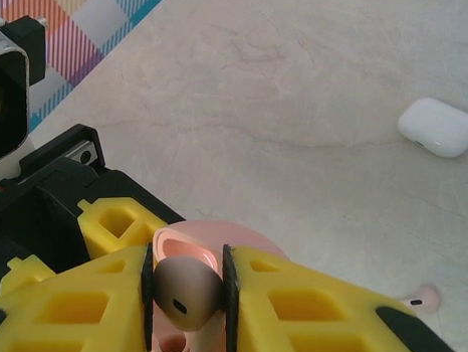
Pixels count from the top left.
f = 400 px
Input: On a centred gripper, which side is a bumper pad against the white charging case at <433, 124> least needed, left or right?
Output: left
Input: To slide the white charging case at <433, 124> toward the centre of the photo, which side of it should you push on, right or left?
Output: right
Input: Claim one: the earbud at <188, 288> is longer than the white charging case at <433, 124>. Claim two: the earbud at <188, 288> is shorter than the white charging case at <433, 124>. Which one can be rejected, claim two or claim one?
Output: claim one
Input: If you resized a life-size image of the earbud at <188, 288> to match the actual dimensions of the white charging case at <433, 124>, would you be enlarging it?
Output: yes
